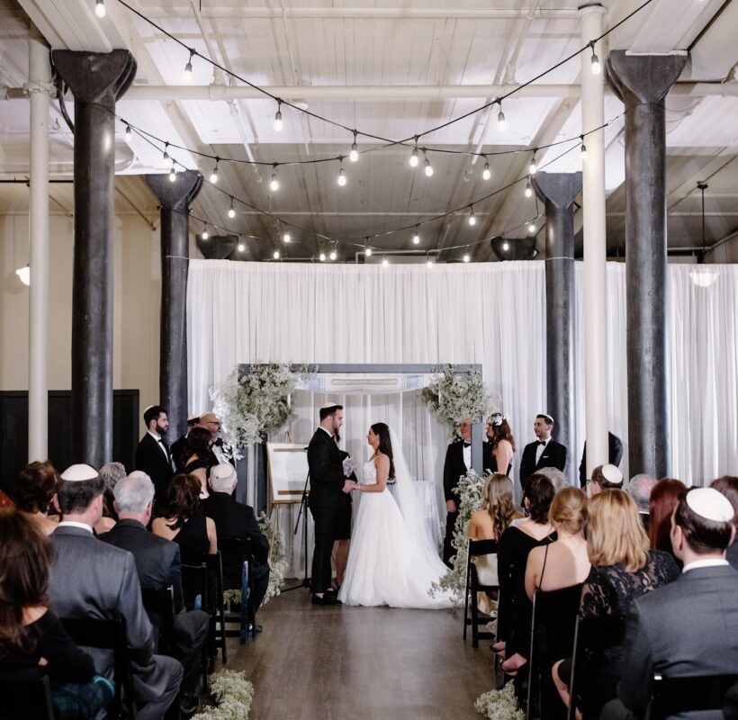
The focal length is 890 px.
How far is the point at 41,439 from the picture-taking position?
7254mm

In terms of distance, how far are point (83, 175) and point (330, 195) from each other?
22.4 ft

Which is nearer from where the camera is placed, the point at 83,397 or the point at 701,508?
the point at 701,508

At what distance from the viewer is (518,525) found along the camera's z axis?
4.98 metres

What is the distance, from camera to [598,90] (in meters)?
7.32

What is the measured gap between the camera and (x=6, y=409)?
1256 cm

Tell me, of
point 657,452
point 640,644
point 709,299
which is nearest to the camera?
point 640,644

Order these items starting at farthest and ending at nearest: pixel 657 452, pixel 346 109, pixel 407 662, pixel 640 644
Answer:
pixel 346 109
pixel 657 452
pixel 407 662
pixel 640 644

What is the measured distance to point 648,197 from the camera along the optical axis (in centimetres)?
720

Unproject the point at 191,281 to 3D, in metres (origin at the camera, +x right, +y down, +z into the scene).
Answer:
(-2.19, -0.97, 10.93)

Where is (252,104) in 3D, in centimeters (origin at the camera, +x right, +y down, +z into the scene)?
(-117, -255, 888)

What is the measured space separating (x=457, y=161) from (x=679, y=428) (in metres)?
4.52

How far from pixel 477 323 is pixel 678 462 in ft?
9.88

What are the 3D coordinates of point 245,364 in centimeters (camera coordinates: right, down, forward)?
(-132, 4, 948)

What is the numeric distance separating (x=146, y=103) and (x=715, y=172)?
7.90 metres

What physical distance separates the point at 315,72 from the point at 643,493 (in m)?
5.35

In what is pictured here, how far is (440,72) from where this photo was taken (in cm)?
841

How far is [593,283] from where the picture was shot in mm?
7367

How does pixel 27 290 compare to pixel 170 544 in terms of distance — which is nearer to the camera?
pixel 170 544

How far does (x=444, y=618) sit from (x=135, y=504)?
12.5 feet

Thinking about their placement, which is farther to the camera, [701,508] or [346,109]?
[346,109]

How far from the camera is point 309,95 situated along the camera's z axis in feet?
26.4

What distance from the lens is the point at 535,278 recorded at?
11211 millimetres
